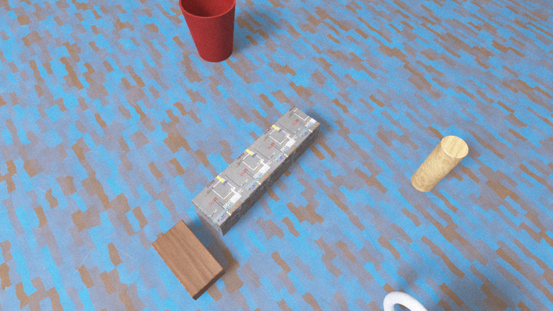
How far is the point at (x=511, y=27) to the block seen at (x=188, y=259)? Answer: 69.5 centimeters
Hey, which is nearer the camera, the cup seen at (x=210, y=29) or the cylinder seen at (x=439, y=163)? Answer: the cylinder
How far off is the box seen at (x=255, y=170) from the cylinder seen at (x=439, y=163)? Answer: 21.3 centimeters
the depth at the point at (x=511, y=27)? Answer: 61.1 centimeters
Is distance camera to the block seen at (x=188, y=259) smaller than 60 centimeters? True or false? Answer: true
